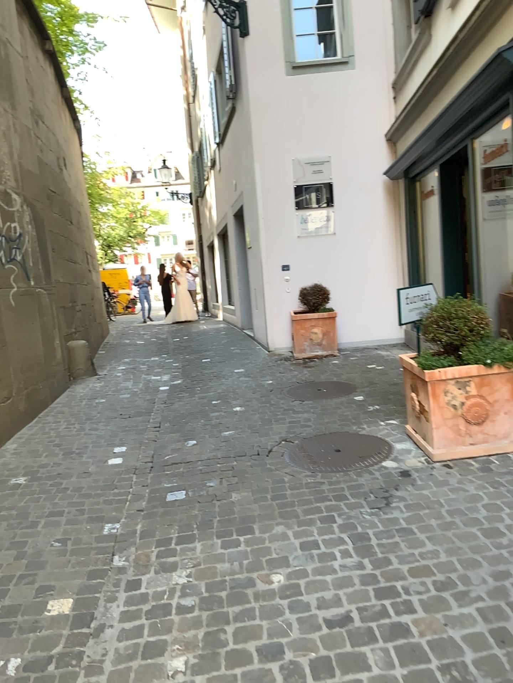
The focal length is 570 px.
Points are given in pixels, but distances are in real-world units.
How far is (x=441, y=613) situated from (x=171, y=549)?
4.13 feet

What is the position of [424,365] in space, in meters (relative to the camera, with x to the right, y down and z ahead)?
(1.01, 0.16, 3.43)

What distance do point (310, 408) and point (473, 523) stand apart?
225 cm

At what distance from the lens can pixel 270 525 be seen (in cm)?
285

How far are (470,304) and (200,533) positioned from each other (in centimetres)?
212

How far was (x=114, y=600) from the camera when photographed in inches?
93.3

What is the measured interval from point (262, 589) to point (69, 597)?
0.82 m

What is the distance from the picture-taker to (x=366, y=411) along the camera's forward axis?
15.0 ft

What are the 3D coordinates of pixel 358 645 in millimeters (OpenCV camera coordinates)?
(346, 1054, 1961)

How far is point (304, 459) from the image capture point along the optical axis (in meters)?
3.68

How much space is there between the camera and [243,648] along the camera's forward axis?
6.62 ft

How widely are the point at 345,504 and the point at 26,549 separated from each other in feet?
5.29

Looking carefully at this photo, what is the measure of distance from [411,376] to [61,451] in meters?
2.54

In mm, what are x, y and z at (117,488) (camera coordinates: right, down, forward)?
(-855, 909, 3482)

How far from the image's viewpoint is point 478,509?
277 centimetres

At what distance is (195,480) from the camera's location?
3.53 metres

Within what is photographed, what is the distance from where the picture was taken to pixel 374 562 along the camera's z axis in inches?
95.6

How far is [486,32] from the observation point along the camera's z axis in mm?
3959
